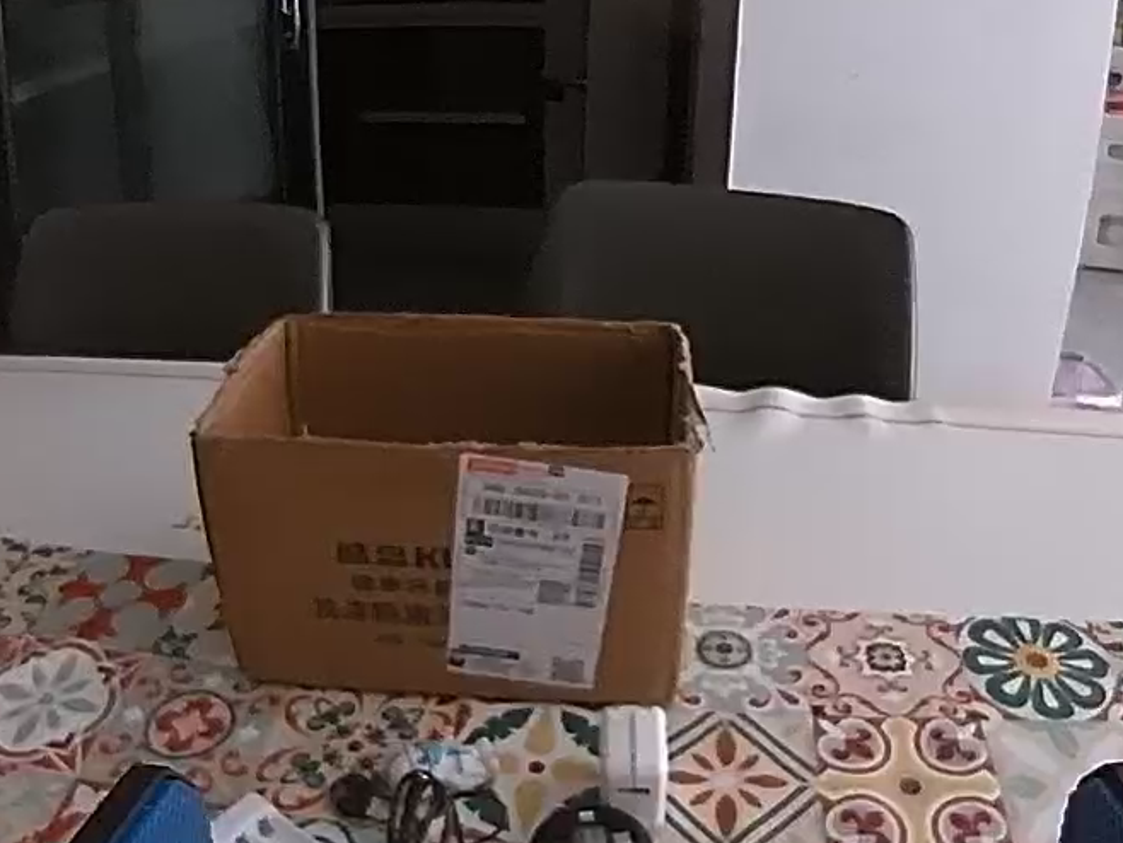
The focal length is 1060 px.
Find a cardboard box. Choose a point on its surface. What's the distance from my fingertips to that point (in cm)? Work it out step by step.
Where the fingertips would meet: at (643, 764), depth ≈ 12.9 cm
Cardboard box: at (425, 495), depth ≈ 46.5 cm
Forward = object depth - fingertip depth = 46.5 - 12.9 = 33.6 cm
Right of the fingertips ≈ -9.4 cm
Down from the fingertips ≈ -2.7 cm
Straight-line distance = √(forward² + right² + down²) = √(33.6² + (-9.4)² + (-2.7)²) = 35.0 cm
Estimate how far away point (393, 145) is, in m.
3.494
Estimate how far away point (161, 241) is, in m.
0.933
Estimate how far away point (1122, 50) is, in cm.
351.4
